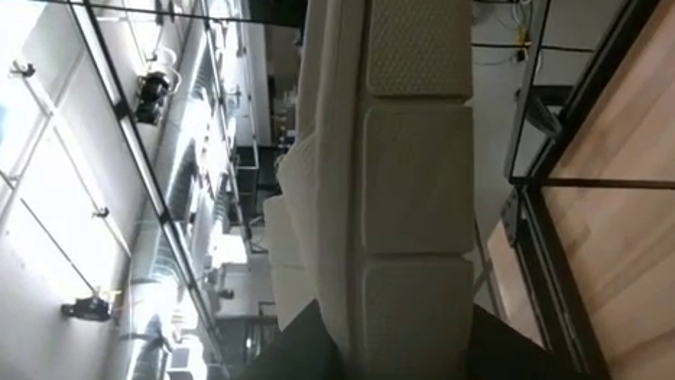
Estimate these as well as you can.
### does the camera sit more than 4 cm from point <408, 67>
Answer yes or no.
Yes.

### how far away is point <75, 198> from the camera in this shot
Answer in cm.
Approximately 397.7 cm.

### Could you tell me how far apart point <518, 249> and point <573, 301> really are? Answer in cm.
Approximately 11.9 cm.

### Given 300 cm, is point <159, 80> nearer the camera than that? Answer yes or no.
No.

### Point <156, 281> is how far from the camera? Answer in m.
Approximately 4.612 m.

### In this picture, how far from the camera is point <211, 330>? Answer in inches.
Approximately 184.4 in.

